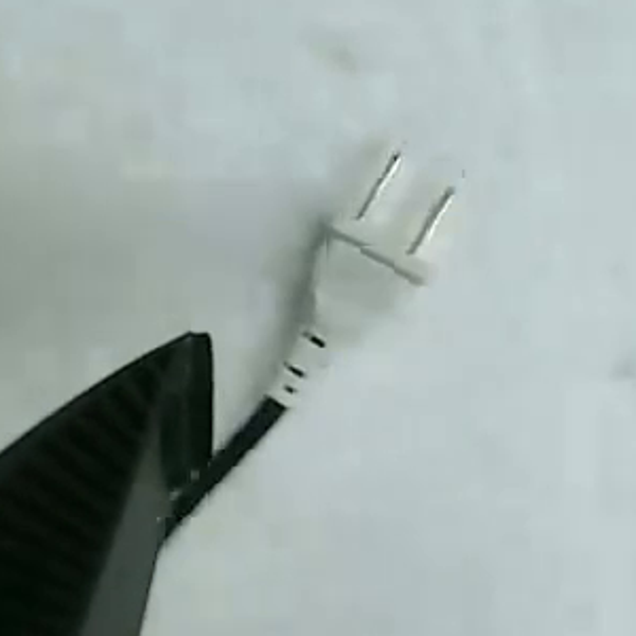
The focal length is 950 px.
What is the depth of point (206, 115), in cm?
19.6
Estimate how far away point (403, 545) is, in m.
0.20
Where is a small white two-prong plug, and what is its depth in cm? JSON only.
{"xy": [369, 266], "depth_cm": 19.5}
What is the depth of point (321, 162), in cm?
19.5
